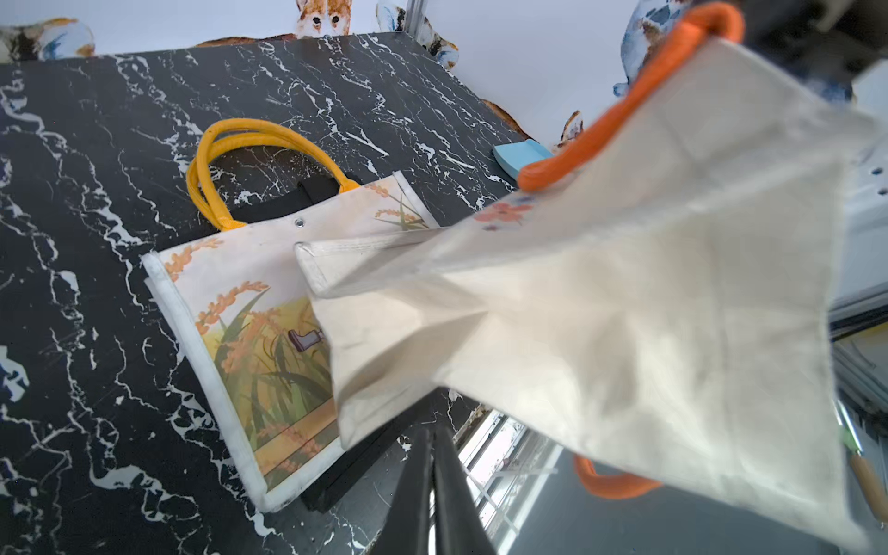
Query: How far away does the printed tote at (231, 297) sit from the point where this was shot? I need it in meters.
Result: 0.313
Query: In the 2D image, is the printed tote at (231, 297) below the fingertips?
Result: no
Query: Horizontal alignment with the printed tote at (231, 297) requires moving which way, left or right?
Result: left
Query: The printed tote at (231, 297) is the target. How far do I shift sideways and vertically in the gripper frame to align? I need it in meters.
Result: 0.204 left; 0.076 down
